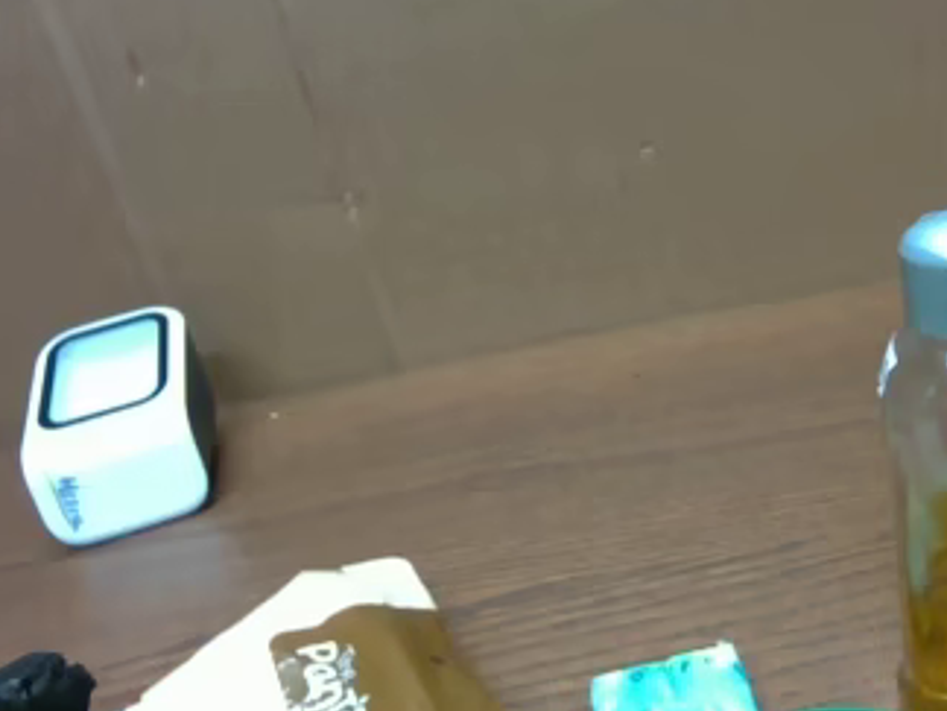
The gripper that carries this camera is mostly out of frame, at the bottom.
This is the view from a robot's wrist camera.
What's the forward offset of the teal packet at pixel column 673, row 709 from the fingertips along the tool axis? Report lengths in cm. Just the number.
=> 15.1
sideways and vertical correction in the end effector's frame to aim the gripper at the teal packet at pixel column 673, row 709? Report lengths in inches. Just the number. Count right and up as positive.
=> 1.0, -5.9
